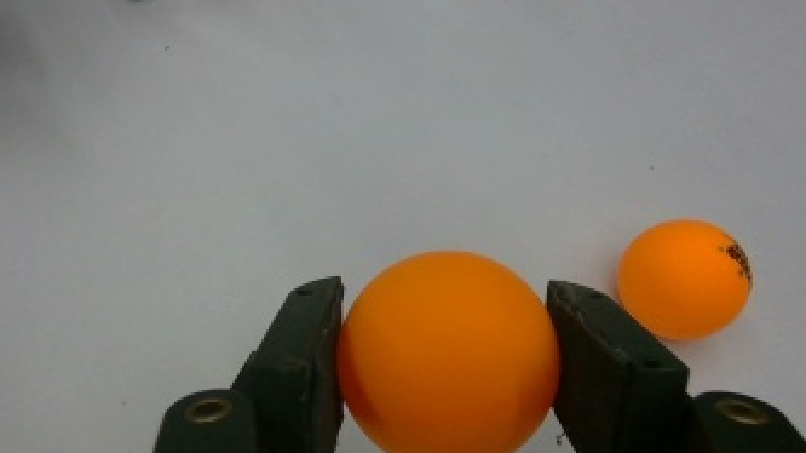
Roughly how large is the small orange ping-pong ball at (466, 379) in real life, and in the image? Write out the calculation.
Physical size ≈ 3.5 cm
Opposite edges: (370, 283), (526, 439)
Size in the image = √((526 - 370)² + (439 - 283)²) = 221 px
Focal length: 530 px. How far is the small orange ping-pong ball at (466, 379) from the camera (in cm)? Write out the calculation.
Distance from the camera = focal length · physical size / size in the image = 530 · 3.5 / 221 = 8.4 cm
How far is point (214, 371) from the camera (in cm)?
16.4
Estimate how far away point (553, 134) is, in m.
0.226
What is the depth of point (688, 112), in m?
0.240
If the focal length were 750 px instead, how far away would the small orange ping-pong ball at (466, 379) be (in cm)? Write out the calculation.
Distance from the camera = focal length · physical size / size in the image = 750 · 3.5 / 221 = 11.9 cm
